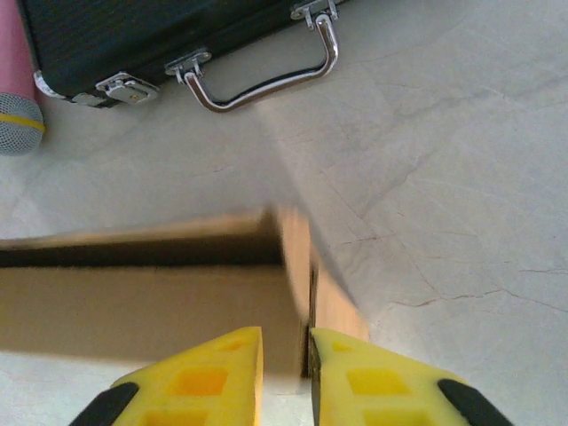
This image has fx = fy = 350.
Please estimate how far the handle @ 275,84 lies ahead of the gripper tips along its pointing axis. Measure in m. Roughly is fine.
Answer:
That'd be 0.18 m.
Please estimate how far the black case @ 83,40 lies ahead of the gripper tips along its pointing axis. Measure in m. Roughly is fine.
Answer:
That'd be 0.18 m.
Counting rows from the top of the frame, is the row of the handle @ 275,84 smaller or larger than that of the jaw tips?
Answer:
The row number is smaller for the handle @ 275,84.
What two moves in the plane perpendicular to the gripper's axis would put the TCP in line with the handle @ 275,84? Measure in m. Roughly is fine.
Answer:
Move 0.01 m left and 0.05 m up.
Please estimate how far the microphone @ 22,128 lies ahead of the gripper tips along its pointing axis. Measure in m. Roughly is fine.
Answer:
That'd be 0.22 m.
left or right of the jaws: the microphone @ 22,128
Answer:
Going by the photo, left.
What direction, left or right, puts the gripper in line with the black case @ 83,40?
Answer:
Left.
